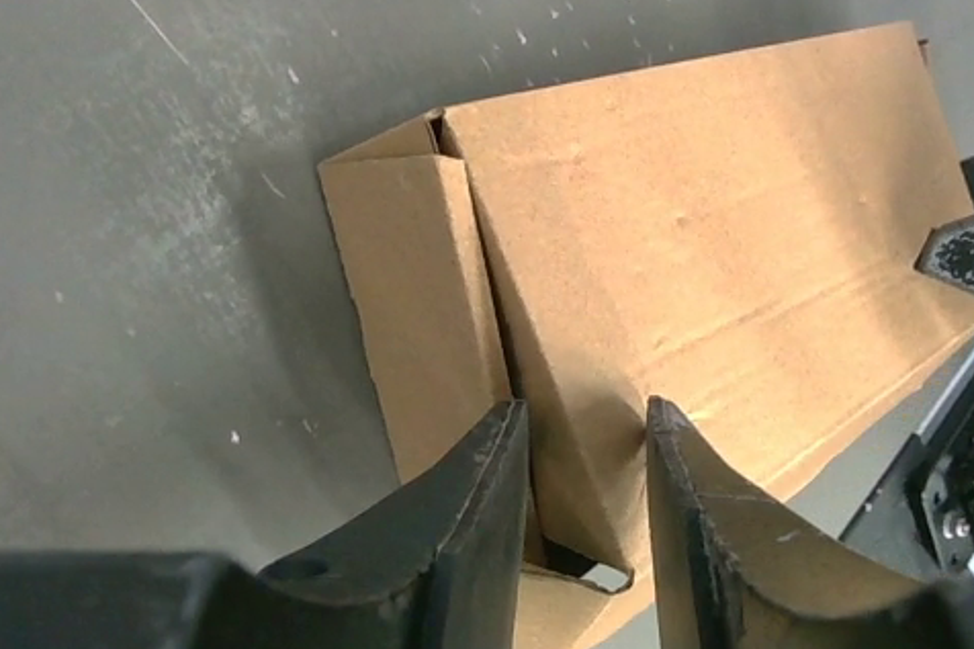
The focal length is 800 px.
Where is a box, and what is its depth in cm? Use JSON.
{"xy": [696, 234], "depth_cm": 16.9}
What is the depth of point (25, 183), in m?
0.141
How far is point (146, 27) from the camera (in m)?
0.152
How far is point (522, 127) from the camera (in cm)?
14.7
